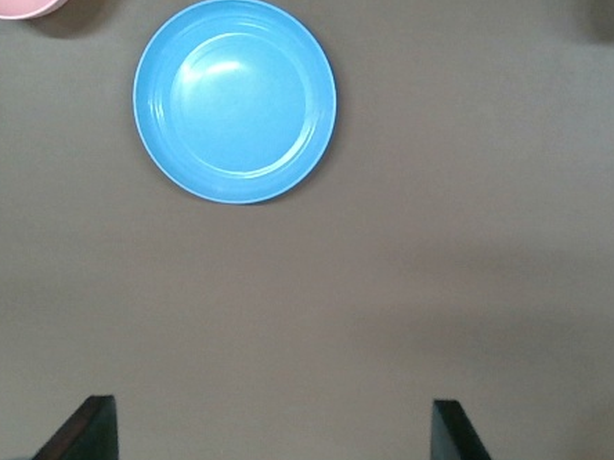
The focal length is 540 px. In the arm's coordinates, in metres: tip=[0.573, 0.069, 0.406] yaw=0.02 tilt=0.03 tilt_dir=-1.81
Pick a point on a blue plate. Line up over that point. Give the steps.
Blue plate: at (235, 84)
Where the gripper would land: (303, 217)
Offset right in the image ≈ -0.065 m
Offset up in the image ≈ 0.136 m
Image right, in the arm's axes = (cos(yaw), sin(yaw)) = (cos(0.02), sin(0.02)) = (1.000, 0.020)
Image up, in the arm's axes = (-sin(yaw), cos(yaw)) = (-0.020, 1.000)
Move = offset right × image right + offset up × image up = -0.065 × (1.000, 0.020) + 0.136 × (-0.020, 1.000) = (-0.068, 0.135) m
Target = tip + move = (0.573, 0.069) + (-0.068, 0.135) = (0.505, 0.204) m
Length of the move = √((-0.068)² + 0.135²) = 0.151 m
Lined up to begin with (within 0.02 m)? 0.151 ≥ 0.02, so no
